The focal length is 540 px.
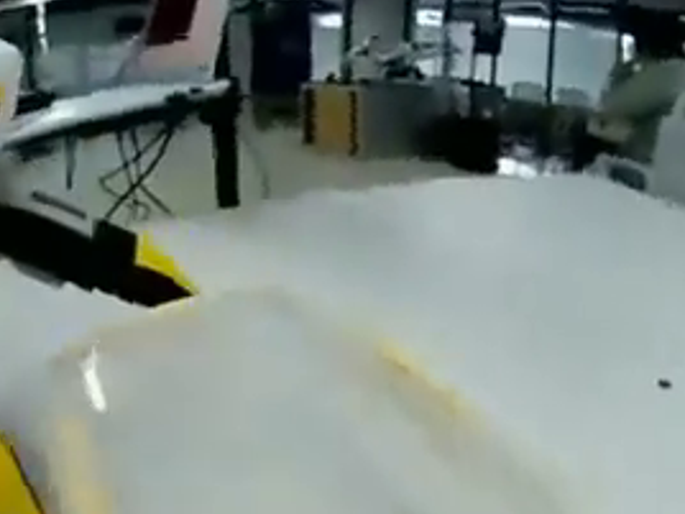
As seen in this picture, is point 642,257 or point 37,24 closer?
point 642,257

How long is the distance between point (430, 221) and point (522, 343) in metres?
0.279

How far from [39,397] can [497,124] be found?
4.826 metres

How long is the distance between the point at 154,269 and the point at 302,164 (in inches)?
170.71

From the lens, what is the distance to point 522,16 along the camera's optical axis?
4747 mm

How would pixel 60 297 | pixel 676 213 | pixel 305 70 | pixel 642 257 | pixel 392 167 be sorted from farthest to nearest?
pixel 305 70 → pixel 392 167 → pixel 676 213 → pixel 642 257 → pixel 60 297

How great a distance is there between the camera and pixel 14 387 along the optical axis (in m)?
0.284

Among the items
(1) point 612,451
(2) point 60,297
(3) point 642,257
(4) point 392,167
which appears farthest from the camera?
(4) point 392,167

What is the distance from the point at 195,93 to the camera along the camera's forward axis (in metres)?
0.577

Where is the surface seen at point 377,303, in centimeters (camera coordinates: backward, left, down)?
(-39.6, -2.5, 3.3)

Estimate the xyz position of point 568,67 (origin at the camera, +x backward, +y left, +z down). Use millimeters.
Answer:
(-4462, -2035, -1811)

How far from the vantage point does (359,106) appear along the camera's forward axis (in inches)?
182.94

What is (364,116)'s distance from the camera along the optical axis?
4681 millimetres

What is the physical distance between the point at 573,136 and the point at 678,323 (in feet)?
14.579

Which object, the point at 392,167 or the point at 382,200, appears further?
the point at 392,167

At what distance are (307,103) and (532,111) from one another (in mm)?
2022

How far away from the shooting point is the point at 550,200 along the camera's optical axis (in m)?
0.734

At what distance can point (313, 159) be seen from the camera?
4681mm

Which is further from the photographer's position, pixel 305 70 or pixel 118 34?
pixel 305 70

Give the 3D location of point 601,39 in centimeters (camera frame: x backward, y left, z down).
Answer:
(-432.6, -235.1, -211.3)

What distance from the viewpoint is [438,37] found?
5.183 m

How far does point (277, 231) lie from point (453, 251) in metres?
0.180

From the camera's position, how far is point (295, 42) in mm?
5455
